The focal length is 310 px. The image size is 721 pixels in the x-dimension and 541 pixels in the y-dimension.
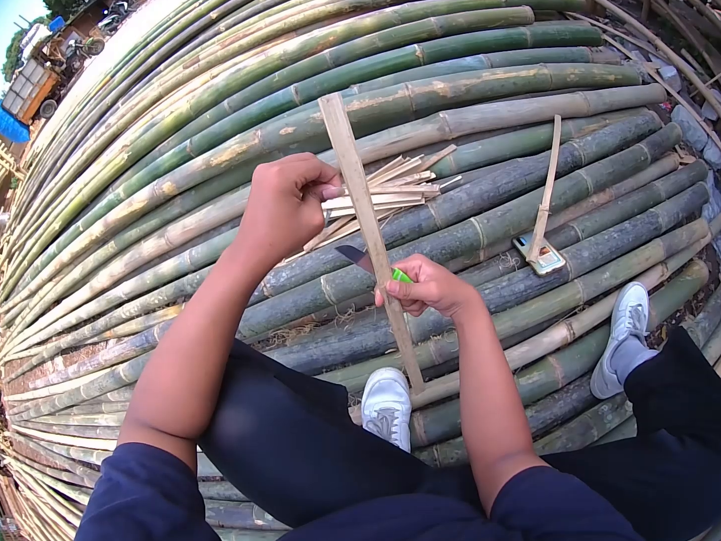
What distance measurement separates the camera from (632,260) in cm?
51.9

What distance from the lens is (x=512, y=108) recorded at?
0.700 meters

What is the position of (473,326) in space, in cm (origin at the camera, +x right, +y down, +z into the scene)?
(14.9, 7.3, 37.9)

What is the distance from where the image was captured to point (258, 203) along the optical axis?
0.858ft

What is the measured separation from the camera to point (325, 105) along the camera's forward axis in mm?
257

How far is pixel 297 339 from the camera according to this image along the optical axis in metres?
0.774

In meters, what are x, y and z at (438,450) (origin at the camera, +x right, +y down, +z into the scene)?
(0.182, 0.416, 0.601)

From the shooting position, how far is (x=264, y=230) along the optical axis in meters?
0.266

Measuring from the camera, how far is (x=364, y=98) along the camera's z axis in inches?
29.38

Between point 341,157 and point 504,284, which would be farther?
point 504,284

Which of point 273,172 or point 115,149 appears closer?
point 273,172

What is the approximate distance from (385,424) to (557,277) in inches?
18.82

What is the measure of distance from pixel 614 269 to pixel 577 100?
52.5cm

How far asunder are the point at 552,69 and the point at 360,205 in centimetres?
85.6

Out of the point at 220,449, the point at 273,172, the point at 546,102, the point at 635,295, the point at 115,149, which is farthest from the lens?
the point at 115,149

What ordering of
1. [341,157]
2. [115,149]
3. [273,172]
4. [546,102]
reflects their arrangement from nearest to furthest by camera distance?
[273,172] → [341,157] → [546,102] → [115,149]

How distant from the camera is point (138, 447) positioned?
0.634 ft

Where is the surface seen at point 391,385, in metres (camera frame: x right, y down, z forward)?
(0.065, 0.235, 0.597)

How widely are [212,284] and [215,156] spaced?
74.3cm

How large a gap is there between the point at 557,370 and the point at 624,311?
8.33 inches

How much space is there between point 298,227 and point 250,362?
195 millimetres

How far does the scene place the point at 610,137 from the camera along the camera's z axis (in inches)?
23.21
